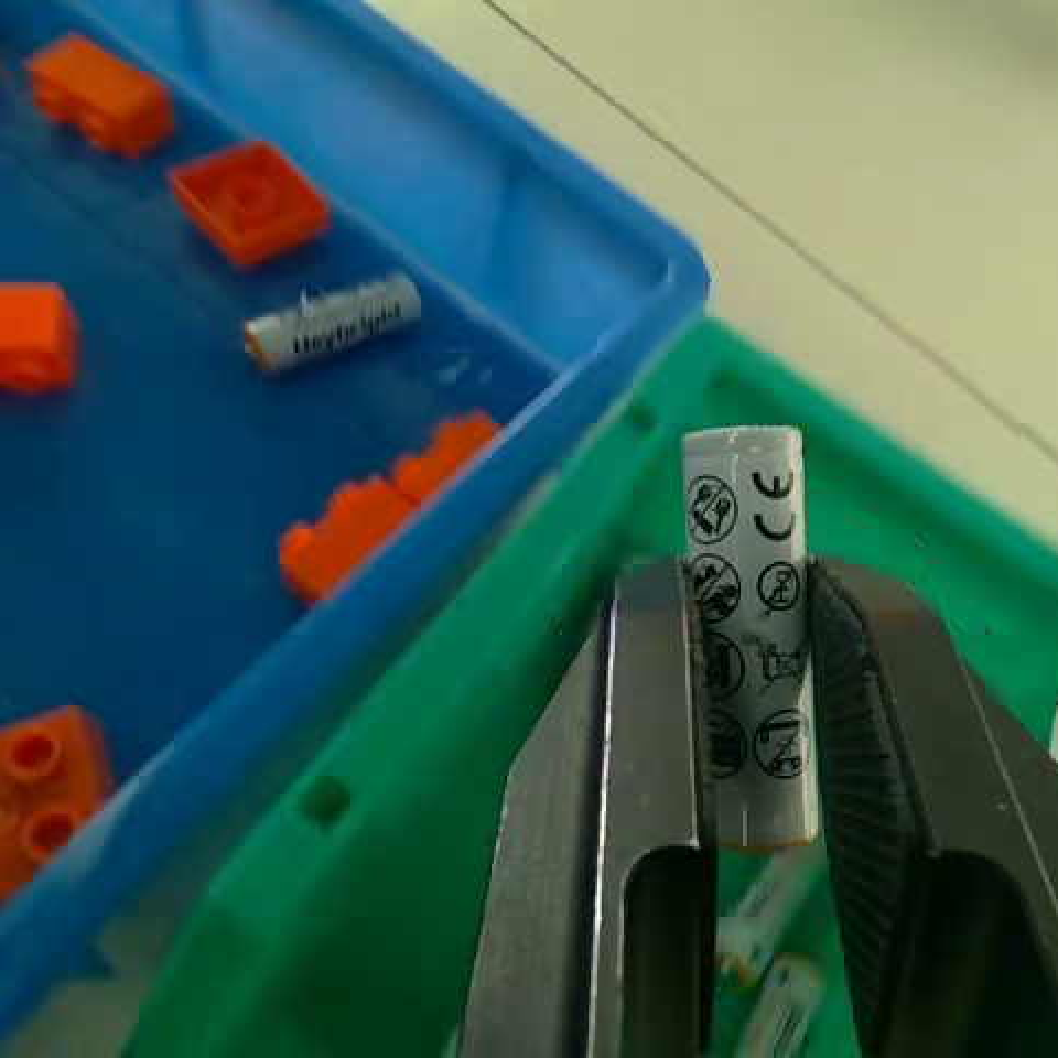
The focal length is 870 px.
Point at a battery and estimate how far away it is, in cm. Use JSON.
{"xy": [327, 325], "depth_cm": 22.4}
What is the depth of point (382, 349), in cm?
23.5
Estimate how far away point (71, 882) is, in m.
0.116
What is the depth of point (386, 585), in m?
0.151
